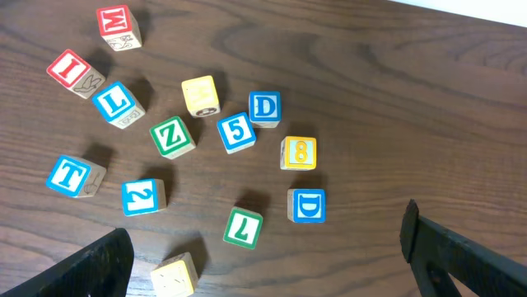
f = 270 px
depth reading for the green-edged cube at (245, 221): 0.245m
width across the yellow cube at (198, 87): 0.031m
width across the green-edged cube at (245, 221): 0.030m
